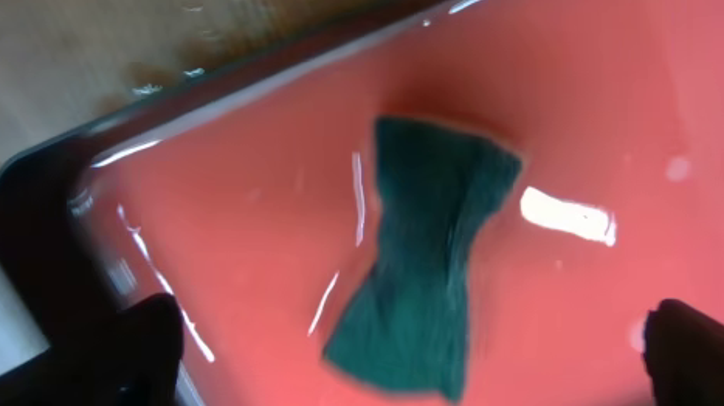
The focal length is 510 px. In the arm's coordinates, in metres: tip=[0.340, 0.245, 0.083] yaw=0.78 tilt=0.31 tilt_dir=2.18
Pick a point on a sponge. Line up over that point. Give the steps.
Sponge: at (447, 172)
Spot straight below the gripper: (401, 220)
Gap right in the picture ≈ 0.013 m
Gap up in the picture ≈ 0.016 m
Picture right, in the arm's axes = (cos(yaw), sin(yaw)) = (cos(0.78), sin(0.78)) = (0.711, 0.703)
Picture up, in the arm's axes = (-sin(yaw), cos(yaw)) = (-0.703, 0.711)
Move = gap right × picture right + gap up × picture up = 0.013 × (0.711, 0.703) + 0.016 × (-0.703, 0.711) = (-0.002, 0.021) m
Target = tip + move = (0.340, 0.245) + (-0.002, 0.021) = (0.338, 0.266) m
Distance to move = √((-0.002)² + 0.021²) = 0.021 m
Lined up before moving (within 0.02 m)? 0.021 ≥ 0.02, so no
